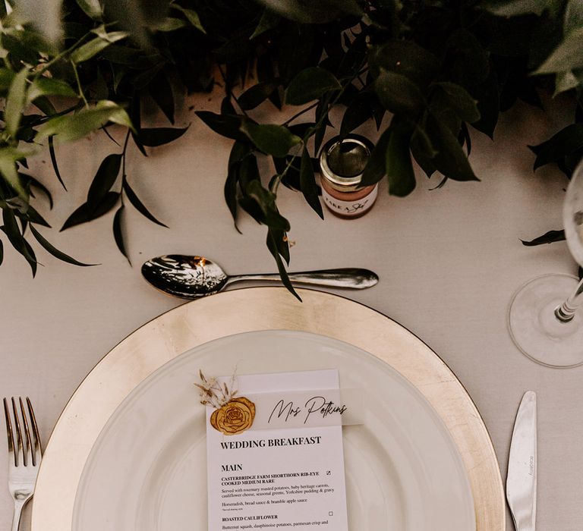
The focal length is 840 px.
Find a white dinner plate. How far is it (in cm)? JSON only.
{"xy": [173, 443], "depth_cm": 57.6}
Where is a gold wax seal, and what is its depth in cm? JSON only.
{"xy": [234, 416], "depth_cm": 57.6}
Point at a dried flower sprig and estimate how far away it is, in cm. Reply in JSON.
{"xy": [215, 391], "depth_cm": 57.9}
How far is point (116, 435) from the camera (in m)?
0.570
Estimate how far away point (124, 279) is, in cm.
62.5
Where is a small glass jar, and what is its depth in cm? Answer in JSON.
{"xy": [346, 176], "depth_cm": 58.3}
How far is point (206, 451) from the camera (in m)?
0.577
